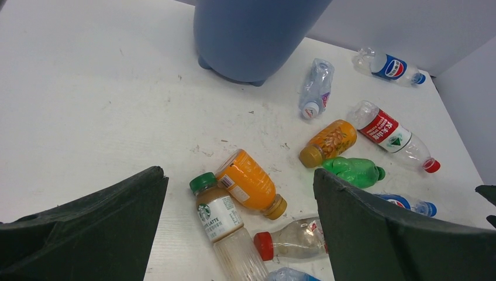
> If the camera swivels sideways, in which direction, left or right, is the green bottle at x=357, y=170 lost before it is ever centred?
Left.
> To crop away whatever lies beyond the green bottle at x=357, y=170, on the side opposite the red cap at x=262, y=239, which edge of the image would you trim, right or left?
Right.
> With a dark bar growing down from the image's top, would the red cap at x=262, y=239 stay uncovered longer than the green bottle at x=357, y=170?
Yes.
